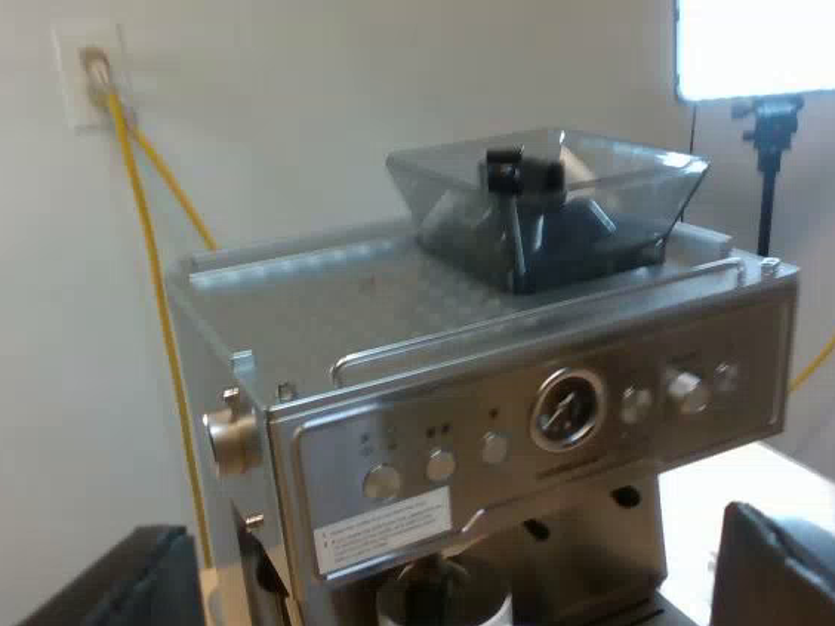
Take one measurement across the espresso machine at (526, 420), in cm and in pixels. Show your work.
Physical size ~ 32.8 cm
Endpoints: (203, 420), (782, 420)
Apparent size = 782 - 203 = 579 px
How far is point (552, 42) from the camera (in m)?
1.251
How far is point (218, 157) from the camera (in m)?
1.135
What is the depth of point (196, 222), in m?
1.141
